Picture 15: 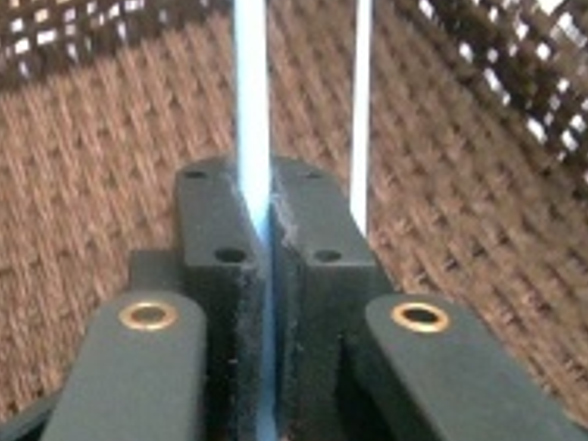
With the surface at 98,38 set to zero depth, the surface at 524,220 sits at -4.5 centimetres.
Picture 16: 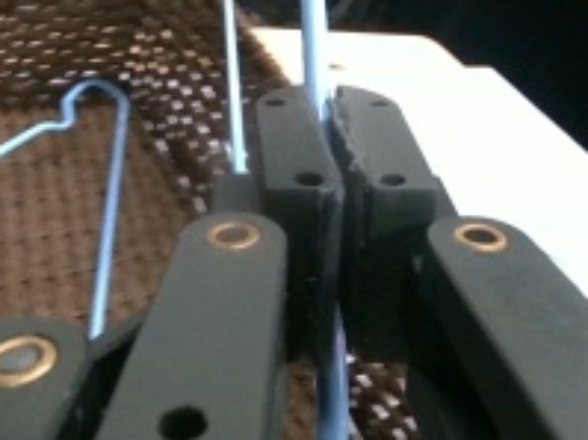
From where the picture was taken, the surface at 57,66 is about 39.3 centimetres away.
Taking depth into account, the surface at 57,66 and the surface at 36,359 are 37.0 centimetres apart.
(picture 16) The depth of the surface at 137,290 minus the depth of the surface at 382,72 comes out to -33.7 centimetres.
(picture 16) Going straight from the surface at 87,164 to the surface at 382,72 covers 37.8 centimetres.
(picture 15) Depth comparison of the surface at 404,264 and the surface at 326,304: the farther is the surface at 404,264.
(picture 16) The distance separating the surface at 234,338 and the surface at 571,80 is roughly 142.1 centimetres.
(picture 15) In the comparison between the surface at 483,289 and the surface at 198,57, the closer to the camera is the surface at 483,289.
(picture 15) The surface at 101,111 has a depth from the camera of 29.6 centimetres.
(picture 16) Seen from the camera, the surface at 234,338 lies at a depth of 6.3 centimetres.
